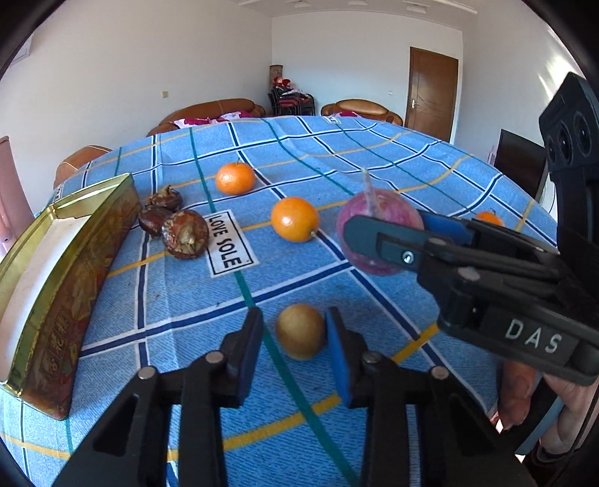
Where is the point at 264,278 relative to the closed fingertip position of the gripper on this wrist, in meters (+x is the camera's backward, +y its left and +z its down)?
(-0.028, 0.020, -0.019)

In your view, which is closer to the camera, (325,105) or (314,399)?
(314,399)

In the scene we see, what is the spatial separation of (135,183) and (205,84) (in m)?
3.233

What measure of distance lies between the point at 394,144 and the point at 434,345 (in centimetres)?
42.4

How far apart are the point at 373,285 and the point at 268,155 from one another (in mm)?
303

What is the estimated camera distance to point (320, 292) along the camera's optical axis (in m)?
0.149

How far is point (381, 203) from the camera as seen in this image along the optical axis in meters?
0.108

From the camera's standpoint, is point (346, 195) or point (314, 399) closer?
point (314, 399)

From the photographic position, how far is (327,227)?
20.7cm

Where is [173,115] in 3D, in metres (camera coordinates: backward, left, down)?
(-2.073, 1.425, -1.674)

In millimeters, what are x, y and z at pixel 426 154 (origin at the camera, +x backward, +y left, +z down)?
(-356, -258, -197)

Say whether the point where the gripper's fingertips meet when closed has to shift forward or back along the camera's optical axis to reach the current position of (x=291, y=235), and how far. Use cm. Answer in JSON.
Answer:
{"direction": "forward", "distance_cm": 4.8}

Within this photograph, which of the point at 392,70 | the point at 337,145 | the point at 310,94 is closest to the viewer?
the point at 337,145

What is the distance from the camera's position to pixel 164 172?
0.999ft

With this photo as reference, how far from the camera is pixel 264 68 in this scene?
316.7cm

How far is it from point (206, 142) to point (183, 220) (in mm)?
273

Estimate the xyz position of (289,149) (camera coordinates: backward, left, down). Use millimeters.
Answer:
(-379, 7, -192)

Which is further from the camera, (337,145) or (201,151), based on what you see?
(337,145)

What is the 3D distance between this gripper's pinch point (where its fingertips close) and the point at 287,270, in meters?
0.042

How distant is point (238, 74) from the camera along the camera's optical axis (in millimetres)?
2754

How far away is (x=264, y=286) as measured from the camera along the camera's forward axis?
6.01 inches

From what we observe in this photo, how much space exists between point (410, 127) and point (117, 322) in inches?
176.97

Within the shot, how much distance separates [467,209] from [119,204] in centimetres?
44.1

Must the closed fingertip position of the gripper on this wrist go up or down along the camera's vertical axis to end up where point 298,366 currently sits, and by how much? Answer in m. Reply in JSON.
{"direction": "down", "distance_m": 0.023}

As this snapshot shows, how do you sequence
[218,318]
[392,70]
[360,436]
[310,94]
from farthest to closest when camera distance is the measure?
[310,94] > [392,70] > [218,318] > [360,436]

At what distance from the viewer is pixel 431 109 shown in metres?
2.858

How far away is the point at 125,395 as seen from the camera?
0.167ft
